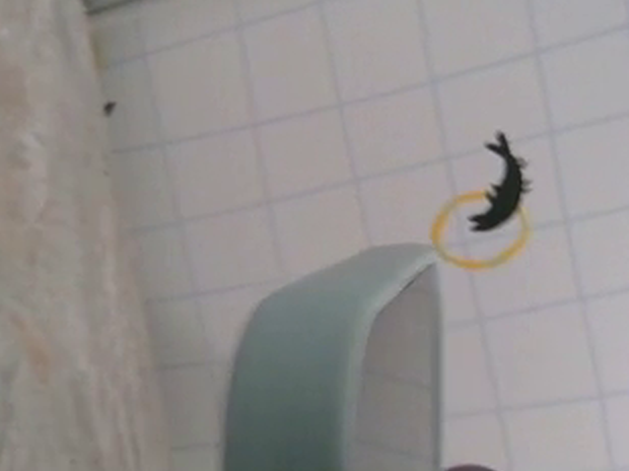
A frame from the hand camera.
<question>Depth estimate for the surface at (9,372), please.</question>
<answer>About 19 inches.</answer>
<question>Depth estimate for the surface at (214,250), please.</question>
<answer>About 30 inches.</answer>
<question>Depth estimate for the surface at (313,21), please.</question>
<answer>About 28 inches.</answer>
